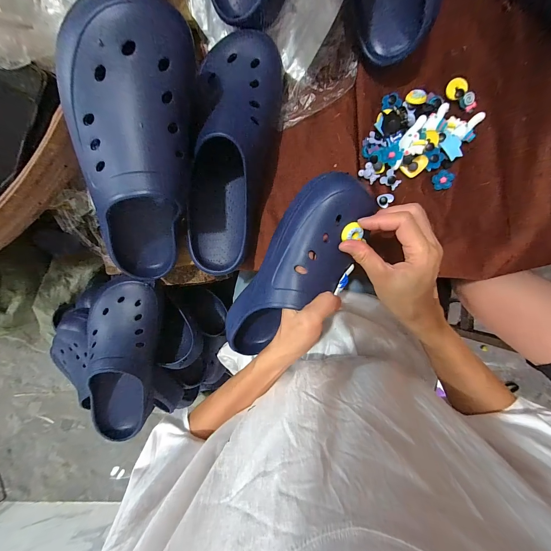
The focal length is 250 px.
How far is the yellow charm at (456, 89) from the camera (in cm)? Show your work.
Endpoints: (456, 77), (456, 100)
Physical size: about 2.9 cm
Size in pixels = 100 - 77 = 23 px
Distance = focal length * physical size / size in pixels = 250 * 2.9 / 23 = 31.5 cm
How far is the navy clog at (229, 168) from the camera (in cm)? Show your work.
Endpoints: (244, 29), (223, 276)
Physical size: about 30.6 cm
Size in pixels = sqrt((244 - 223)^2 + (276 - 29)^2) = 248 px
Distance = focal length * physical size / size in pixels = 250 * 30.6 / 248 = 30.8 cm
